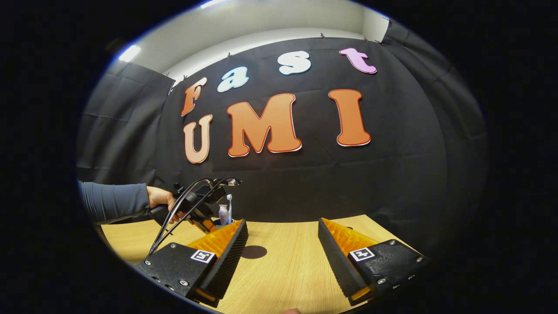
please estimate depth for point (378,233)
31.4 cm
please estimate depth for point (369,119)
46.9 cm
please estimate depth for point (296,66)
54.9 cm
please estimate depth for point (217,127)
65.6 cm
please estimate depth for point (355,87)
47.3 cm
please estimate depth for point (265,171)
59.7 cm
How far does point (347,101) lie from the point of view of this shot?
48.8 cm
